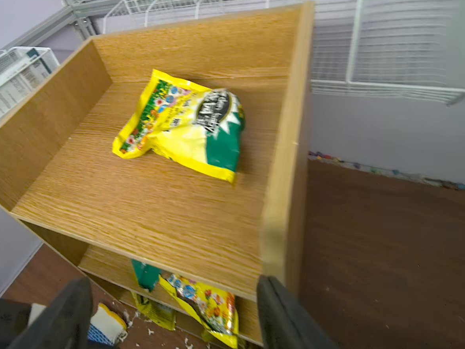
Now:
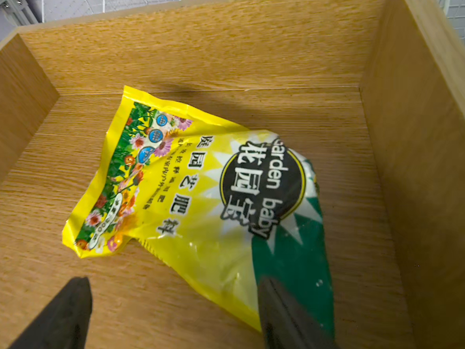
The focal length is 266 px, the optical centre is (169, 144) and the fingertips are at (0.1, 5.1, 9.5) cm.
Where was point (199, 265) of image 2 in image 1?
[181, 146]
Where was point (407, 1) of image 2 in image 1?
[300, 22]
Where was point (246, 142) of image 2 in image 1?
[211, 92]
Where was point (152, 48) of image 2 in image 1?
[173, 49]
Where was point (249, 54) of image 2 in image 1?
[231, 53]
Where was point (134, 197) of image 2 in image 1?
[153, 125]
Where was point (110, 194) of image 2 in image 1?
[140, 129]
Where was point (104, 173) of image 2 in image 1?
[137, 117]
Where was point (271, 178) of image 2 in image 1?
[218, 105]
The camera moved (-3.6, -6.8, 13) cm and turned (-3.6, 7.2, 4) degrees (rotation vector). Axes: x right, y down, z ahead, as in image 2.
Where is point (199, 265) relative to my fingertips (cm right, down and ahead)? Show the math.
In image 1: (181, 146)
Lens distortion: small
Corrected for the turn = (181, 146) rotated by (3.6, -7.2, -4) degrees = (147, 130)
Shift in y = 130 - 265 = -135 px
Pixels from centre = 130 - 144 = -14 px
Depth = (focal length * move down - pixels from centre * move ahead) / shift = (266 * (-6.8) - (-14) * 13) / (-135) = (-1808.8 - (-182)) / (-135) = -1626.8 / (-135) = 12.1 cm
Right of the camera ~ 1.4 cm
Down from the camera ~ 5.2 cm
Offset = (right, down, depth) - fingertips = (1.4, 5.2, 12.1) - (0.1, 5.1, 9.5) = (1.3, 0.1, 2.6) cm
Between the fingers? no
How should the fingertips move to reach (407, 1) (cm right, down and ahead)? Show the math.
In image 1: (300, 22)
Lens distortion: small
Corrected for the turn = (300, 22) rotated by (3.6, -7.2, -4) degrees = (255, 0)
Shift in x = 255 - 407 = -152 px
Pixels from centre = 255 - 169 = 86 px
Depth = (focal length * move right - pixels from centre * move ahead) / shift = (266 * (-3.6) - 86 * 13) / (-152) = (-957.6 - 1118) / (-152) = -2075.6 / (-152) = 13.7 cm
Right of the camera ~ 12.3 cm
Down from the camera ~ -6.9 cm
Offset = (right, down, depth) - fingertips = (12.3, -6.9, 13.7) - (0.1, 5.1, 9.5) = (12.2, -12.0, 4.2) cm
Between the fingers? no
